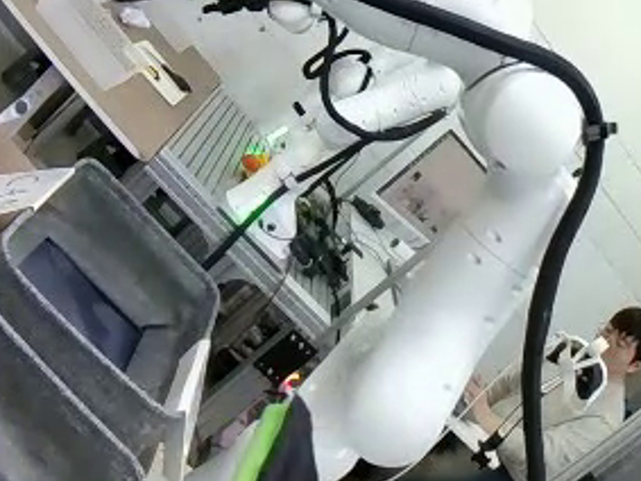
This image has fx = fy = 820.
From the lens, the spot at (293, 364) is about 2113mm away.
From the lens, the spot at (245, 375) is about 2094mm away.
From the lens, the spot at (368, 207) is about 2910mm away.
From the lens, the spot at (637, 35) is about 3460mm away.
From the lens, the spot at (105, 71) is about 1948mm away.
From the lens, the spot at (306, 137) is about 2233mm away.
